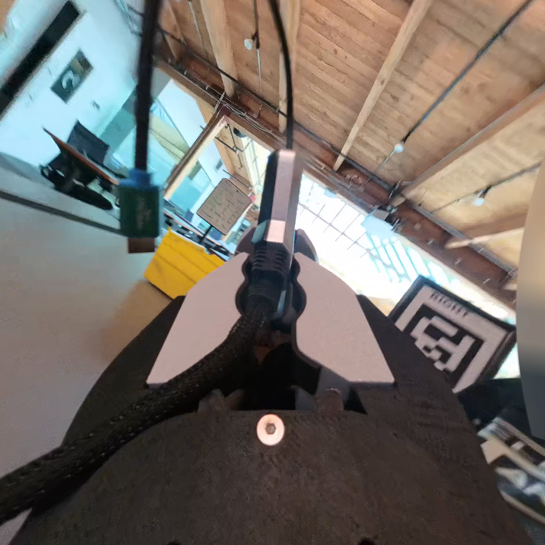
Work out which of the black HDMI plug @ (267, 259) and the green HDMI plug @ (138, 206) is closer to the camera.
green HDMI plug
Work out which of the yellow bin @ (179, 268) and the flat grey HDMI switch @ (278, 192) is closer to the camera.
flat grey HDMI switch
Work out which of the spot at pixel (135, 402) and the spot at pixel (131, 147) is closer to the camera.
spot at pixel (135, 402)
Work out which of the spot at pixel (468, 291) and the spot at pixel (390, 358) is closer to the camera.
spot at pixel (390, 358)
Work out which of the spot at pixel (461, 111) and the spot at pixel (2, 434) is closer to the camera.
spot at pixel (2, 434)
